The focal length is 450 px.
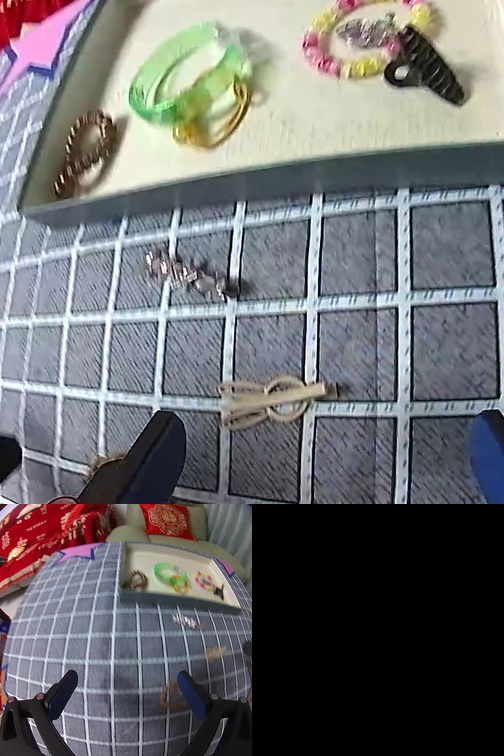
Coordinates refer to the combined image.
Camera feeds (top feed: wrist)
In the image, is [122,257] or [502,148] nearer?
[502,148]

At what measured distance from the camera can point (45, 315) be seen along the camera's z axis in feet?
0.863

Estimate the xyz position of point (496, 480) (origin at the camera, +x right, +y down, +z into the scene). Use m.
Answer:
(0.053, 0.050, 0.078)

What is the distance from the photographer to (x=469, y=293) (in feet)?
0.504

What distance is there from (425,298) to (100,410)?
0.564 ft

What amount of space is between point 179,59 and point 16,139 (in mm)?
192

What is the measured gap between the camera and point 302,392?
0.555 feet

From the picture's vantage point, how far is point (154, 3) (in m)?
0.325

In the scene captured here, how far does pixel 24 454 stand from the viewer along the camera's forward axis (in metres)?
0.241

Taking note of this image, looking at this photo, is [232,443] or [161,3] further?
[161,3]

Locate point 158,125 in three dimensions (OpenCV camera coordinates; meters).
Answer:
(-0.058, -0.076, 0.259)

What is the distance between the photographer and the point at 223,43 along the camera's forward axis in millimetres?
247

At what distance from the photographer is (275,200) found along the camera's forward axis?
208 millimetres

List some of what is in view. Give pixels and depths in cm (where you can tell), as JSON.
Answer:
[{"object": "brown bead bracelet", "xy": [87, 150]}, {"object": "silver hair clip", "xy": [191, 274], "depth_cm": 20.7}, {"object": "pink-and-yellow bead bracelet", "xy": [370, 30]}, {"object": "green bangle", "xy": [185, 78]}, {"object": "gold hair clip", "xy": [276, 395], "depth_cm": 17.5}, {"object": "cream-lined tray", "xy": [293, 172], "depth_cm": 17.8}]

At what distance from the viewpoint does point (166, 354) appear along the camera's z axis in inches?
8.23

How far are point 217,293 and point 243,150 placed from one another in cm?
7.3

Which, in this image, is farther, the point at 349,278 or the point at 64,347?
the point at 64,347

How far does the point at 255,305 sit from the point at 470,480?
0.375 feet
